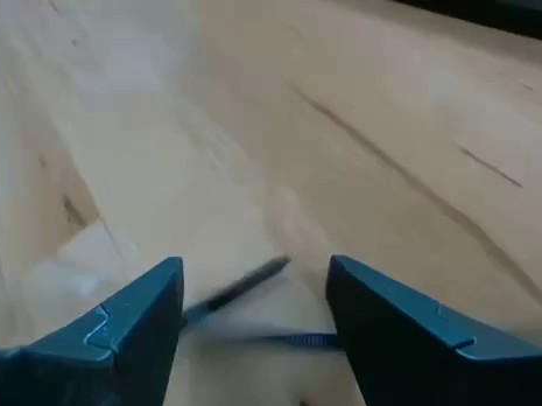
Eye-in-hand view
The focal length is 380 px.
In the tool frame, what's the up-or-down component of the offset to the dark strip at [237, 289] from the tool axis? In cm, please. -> 0.6cm down.
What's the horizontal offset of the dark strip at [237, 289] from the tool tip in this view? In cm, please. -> 0.7cm to the left.
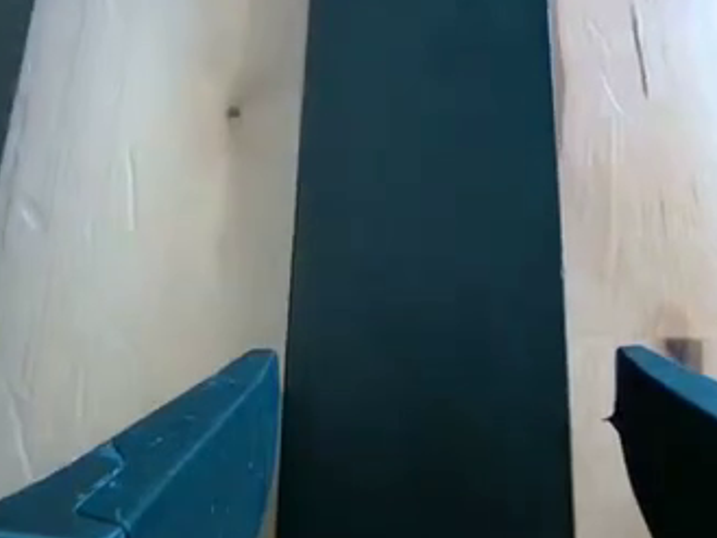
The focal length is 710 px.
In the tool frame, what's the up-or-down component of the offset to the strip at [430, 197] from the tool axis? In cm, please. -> 1.9cm up.
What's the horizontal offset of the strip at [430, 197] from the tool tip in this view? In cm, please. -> 0.2cm to the left.
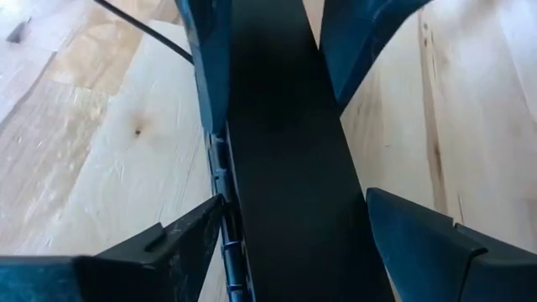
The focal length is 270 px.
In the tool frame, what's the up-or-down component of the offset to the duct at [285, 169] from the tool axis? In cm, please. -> 1.6cm up.
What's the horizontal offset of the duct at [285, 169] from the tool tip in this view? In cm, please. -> 0.4cm to the left.
